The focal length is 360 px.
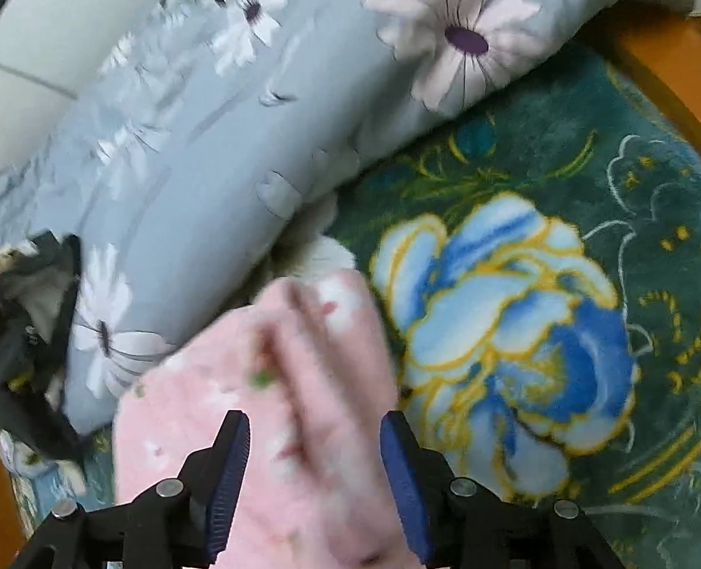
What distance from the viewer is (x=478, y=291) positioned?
0.21m

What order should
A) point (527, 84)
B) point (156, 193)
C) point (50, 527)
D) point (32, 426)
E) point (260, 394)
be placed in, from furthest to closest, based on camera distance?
point (32, 426) → point (156, 193) → point (527, 84) → point (260, 394) → point (50, 527)

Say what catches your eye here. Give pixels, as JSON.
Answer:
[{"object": "pink garment", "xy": [266, 453]}]

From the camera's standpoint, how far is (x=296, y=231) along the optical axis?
28.5 cm

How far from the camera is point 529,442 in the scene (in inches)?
7.14

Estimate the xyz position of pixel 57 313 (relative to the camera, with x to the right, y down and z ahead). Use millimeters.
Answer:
(-407, 29, 391)

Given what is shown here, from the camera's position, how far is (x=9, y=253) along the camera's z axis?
35.5 cm

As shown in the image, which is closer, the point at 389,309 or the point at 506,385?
the point at 506,385

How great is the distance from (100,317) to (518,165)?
0.42 m

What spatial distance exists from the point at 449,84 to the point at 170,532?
0.26m

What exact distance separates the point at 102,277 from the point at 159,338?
0.14 meters

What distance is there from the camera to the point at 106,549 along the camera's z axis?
5.1cm

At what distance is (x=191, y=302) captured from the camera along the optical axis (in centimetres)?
26.0

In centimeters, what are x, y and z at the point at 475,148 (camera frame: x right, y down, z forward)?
(8.9, -9.6, 23.4)

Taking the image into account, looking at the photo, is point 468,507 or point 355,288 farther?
point 355,288

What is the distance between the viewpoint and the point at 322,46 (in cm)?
19.6

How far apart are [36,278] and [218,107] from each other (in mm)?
384

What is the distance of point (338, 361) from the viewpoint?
7.49 inches
